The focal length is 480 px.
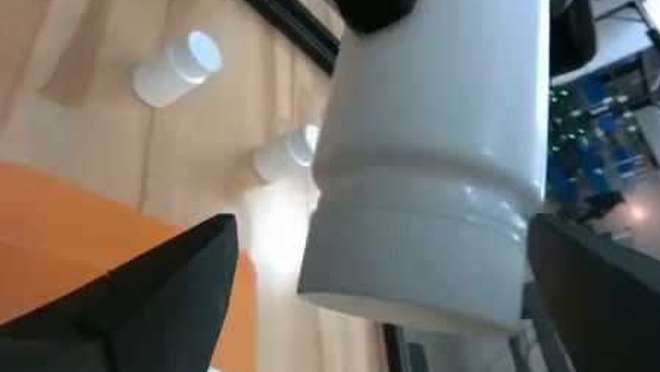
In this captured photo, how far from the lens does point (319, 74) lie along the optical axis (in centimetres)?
72.3

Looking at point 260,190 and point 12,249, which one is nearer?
point 12,249

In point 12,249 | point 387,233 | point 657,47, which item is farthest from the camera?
point 657,47

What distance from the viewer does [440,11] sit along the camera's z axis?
0.251ft

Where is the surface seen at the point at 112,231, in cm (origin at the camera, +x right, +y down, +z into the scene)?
(-14.5, 3.0, 32.8)

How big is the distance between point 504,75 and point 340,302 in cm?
4.5

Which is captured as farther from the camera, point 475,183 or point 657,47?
point 657,47

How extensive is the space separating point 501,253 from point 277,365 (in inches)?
15.60

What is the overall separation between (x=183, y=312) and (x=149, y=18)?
0.438 m

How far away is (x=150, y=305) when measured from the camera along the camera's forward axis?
0.070 m

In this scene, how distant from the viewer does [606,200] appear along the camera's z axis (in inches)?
174.48

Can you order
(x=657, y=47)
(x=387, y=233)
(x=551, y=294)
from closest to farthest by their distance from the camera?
(x=387, y=233) < (x=551, y=294) < (x=657, y=47)

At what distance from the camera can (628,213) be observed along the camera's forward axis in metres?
4.301

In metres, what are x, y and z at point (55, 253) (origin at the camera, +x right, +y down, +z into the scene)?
(-0.170, 0.042, 0.306)

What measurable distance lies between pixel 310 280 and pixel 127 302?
2.6 centimetres

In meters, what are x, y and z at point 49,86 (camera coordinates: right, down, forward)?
(-0.198, -0.071, 0.342)

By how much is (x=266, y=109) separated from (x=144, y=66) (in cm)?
18.2

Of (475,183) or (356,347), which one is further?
(356,347)

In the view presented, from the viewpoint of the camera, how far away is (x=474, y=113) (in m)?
0.070

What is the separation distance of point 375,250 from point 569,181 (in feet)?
16.780

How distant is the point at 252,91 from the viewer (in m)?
0.552

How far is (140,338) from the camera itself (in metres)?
0.067

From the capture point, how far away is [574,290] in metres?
0.088
